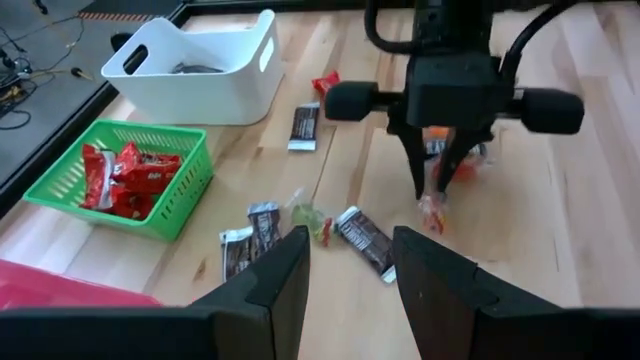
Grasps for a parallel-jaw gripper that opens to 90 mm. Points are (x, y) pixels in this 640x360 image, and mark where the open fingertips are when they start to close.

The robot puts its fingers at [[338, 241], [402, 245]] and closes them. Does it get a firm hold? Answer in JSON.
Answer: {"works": false, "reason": "slips"}

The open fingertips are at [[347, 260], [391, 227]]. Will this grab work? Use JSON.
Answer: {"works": true}

